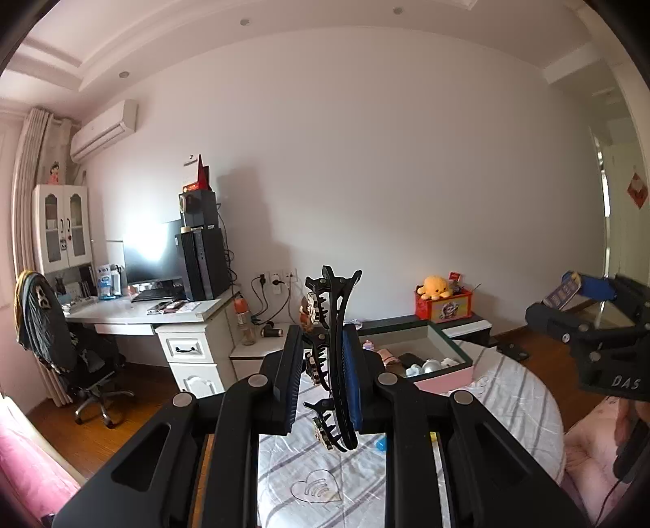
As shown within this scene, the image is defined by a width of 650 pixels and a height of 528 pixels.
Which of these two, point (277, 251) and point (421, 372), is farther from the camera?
point (277, 251)

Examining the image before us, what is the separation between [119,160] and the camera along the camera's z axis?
1.398 meters

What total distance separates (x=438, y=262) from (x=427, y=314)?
1.204ft

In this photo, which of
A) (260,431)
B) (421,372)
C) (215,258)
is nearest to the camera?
(260,431)

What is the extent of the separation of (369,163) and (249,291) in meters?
1.072

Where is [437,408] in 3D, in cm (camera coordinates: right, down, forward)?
(3.7, 4.4, 6.3)

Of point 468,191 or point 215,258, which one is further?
point 468,191

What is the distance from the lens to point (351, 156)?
54.94 inches

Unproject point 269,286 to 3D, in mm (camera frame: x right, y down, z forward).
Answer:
(-298, 113, 1499)

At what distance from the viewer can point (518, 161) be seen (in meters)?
1.351

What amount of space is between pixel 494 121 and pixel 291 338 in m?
2.154

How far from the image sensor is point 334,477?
0.252 m

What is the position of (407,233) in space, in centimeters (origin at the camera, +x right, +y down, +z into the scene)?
(54.1, -20.8, 145.4)

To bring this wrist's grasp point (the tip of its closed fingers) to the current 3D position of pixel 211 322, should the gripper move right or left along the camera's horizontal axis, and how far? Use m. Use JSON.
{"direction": "left", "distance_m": 0.496}

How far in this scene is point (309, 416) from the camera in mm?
392

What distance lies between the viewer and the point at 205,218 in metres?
1.217

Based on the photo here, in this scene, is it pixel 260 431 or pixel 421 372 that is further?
pixel 421 372

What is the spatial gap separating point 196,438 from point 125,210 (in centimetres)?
206.7

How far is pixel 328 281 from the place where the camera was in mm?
130

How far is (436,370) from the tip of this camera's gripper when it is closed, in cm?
36.7

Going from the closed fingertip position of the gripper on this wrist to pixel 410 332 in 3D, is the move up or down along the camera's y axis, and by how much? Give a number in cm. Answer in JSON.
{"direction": "down", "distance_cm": 13.6}

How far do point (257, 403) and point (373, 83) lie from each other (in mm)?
1820

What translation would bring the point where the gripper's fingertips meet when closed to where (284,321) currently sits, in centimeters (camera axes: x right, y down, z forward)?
(-21.0, 30.5, 139.9)

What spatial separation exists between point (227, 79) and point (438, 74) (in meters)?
1.534

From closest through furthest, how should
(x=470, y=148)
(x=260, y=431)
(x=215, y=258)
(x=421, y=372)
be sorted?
(x=260, y=431) < (x=421, y=372) < (x=215, y=258) < (x=470, y=148)

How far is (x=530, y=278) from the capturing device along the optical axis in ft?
4.842

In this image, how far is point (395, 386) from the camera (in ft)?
0.224
